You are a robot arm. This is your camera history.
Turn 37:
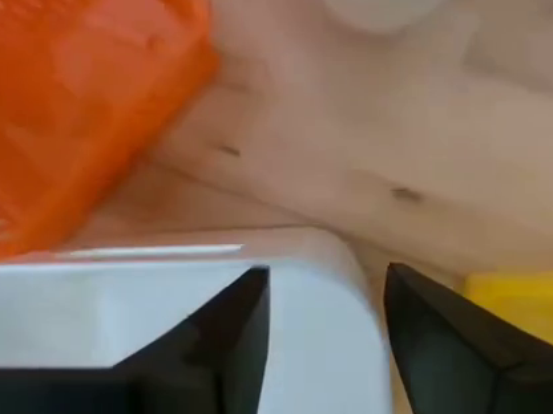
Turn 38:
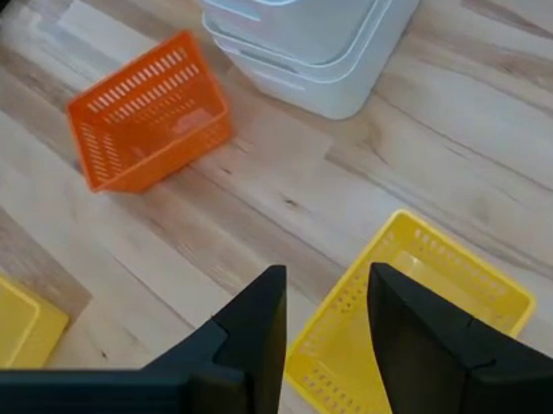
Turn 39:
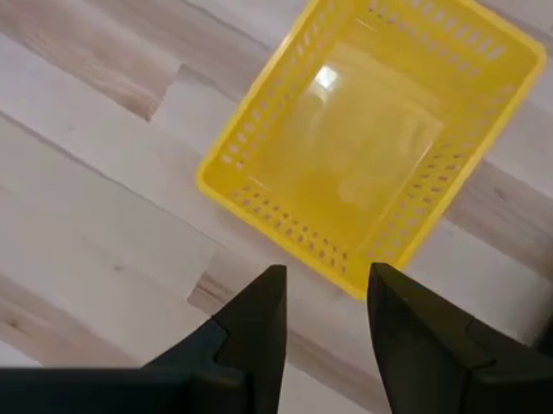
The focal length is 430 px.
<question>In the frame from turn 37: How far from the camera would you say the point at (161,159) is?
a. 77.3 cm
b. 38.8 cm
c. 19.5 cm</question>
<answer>c. 19.5 cm</answer>
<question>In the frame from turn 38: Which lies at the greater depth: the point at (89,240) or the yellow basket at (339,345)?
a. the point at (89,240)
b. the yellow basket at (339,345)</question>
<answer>a. the point at (89,240)</answer>
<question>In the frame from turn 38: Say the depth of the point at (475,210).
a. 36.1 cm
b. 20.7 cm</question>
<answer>a. 36.1 cm</answer>
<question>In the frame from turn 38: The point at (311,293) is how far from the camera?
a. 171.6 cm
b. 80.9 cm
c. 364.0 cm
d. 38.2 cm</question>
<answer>d. 38.2 cm</answer>
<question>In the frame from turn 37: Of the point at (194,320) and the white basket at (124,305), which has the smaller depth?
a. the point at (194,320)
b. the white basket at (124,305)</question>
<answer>a. the point at (194,320)</answer>
